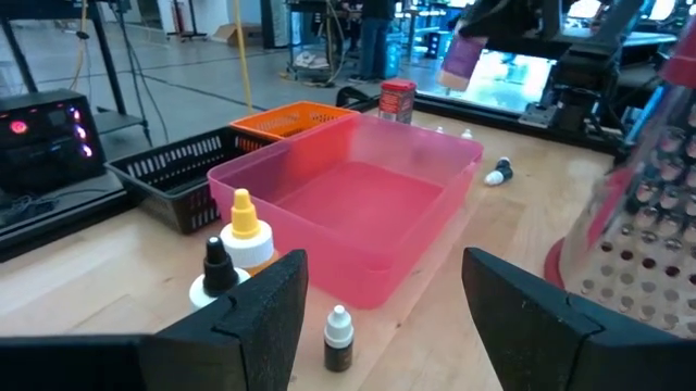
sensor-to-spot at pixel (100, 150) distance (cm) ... 209.3
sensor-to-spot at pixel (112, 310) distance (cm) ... 25.8
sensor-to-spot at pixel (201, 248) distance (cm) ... 32.6
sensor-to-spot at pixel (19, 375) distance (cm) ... 3.6
